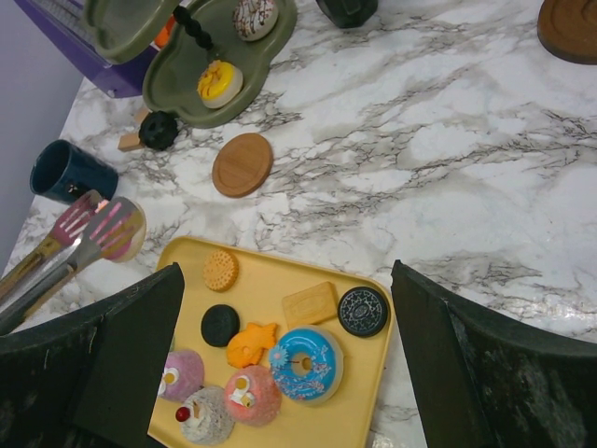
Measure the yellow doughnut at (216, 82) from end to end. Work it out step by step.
True span ~ 6.6 cm
Edges: (203, 103), (234, 66)
Span in pixels = sqrt((234 - 203)**2 + (103 - 66)**2) = 48 px
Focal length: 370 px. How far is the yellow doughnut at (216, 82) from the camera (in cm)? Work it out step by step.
Depth = focal length * true span / span in pixels = 370 * 6.6 / 48 = 50.9 cm
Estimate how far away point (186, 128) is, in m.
0.555
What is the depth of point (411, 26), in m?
0.434
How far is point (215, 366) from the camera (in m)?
0.397
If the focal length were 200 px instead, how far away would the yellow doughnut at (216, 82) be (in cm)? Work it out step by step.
Depth = focal length * true span / span in pixels = 200 * 6.6 / 48 = 27.5 cm
